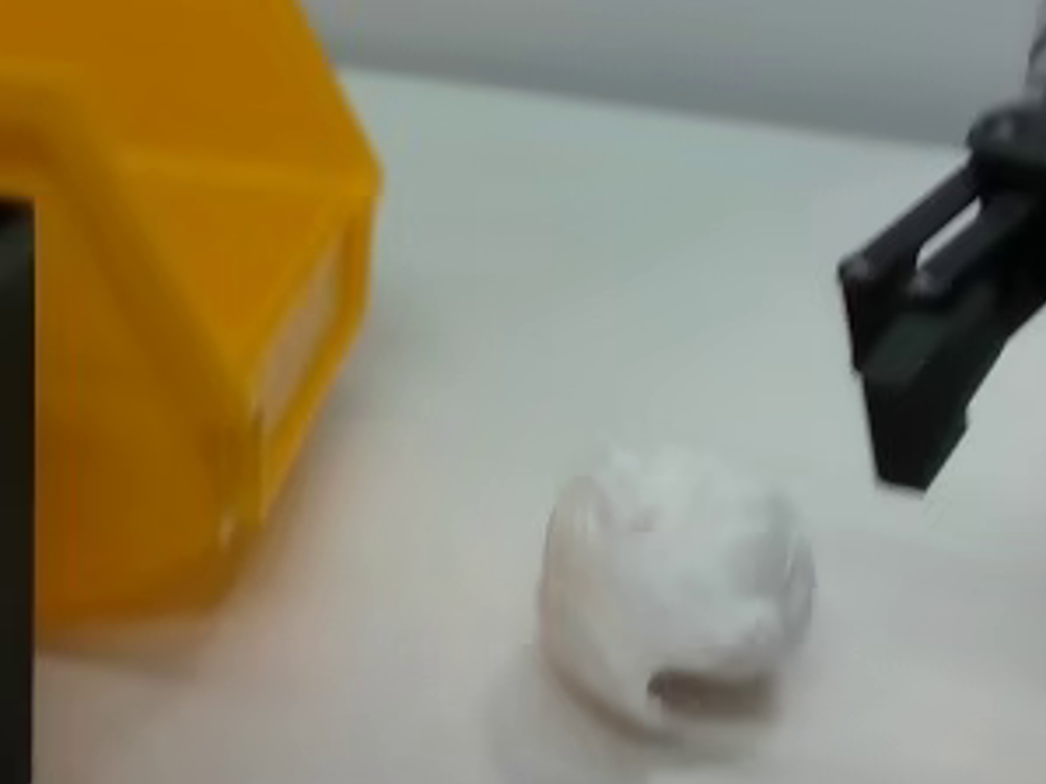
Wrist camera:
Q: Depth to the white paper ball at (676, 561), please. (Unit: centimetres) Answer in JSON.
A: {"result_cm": 38.9}
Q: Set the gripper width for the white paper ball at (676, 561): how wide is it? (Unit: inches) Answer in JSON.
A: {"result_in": 1.9}
